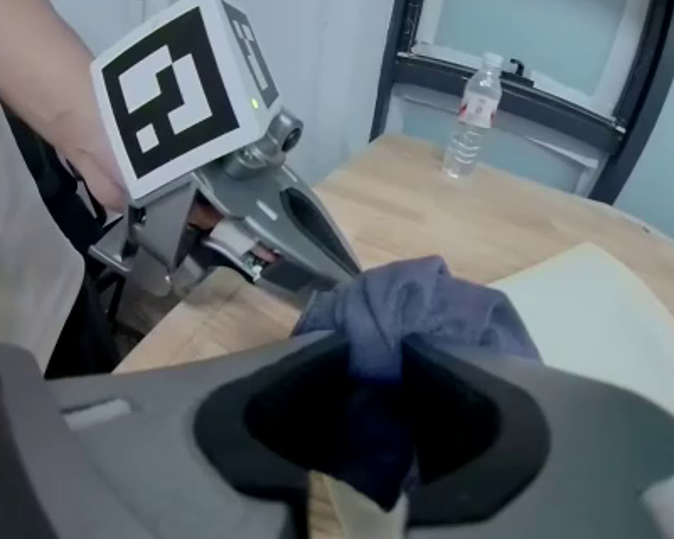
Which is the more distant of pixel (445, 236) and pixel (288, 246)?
Pixel (445, 236).
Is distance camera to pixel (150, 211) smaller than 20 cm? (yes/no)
Yes.
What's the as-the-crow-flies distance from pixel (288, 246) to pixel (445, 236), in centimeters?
23.7 cm.
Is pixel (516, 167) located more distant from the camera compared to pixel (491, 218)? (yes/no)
Yes.
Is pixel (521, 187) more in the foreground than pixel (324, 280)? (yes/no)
No.
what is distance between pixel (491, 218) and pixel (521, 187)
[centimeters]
19.3 cm.
